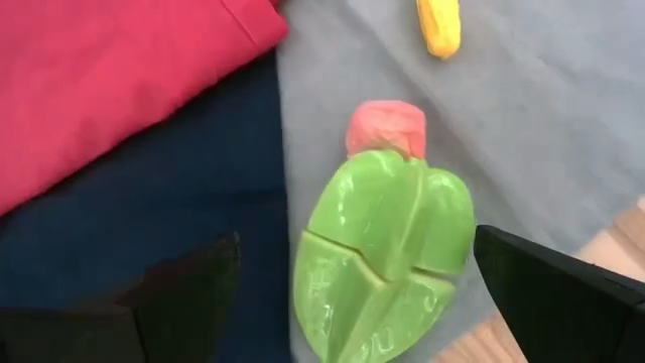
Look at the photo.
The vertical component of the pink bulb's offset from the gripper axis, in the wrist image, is 3 centimeters up.
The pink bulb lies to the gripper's right.
